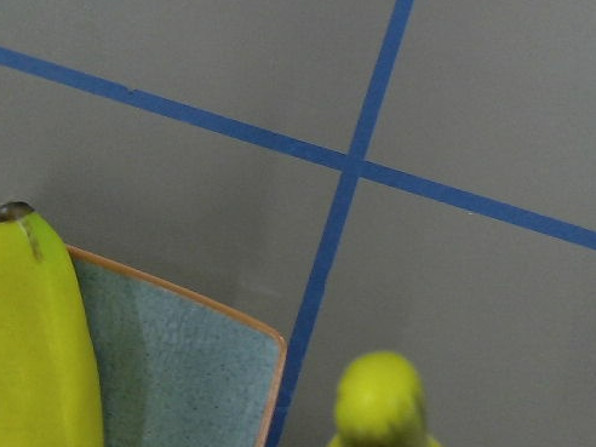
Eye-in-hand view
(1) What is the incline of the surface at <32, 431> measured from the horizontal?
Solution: 9 deg.
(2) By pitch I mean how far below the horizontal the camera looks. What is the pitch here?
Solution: 80 deg.
